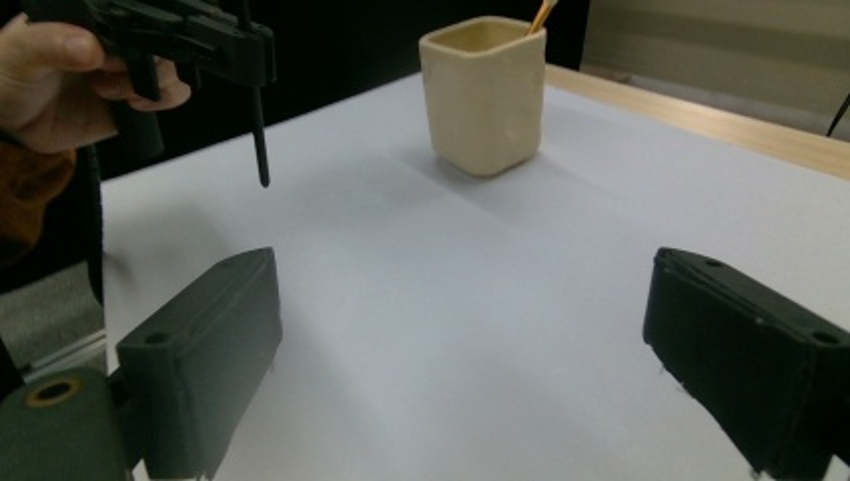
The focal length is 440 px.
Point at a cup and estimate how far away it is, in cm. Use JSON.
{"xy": [482, 59], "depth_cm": 31.3}
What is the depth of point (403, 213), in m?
0.361
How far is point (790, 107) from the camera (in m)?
1.178
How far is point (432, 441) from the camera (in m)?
0.213
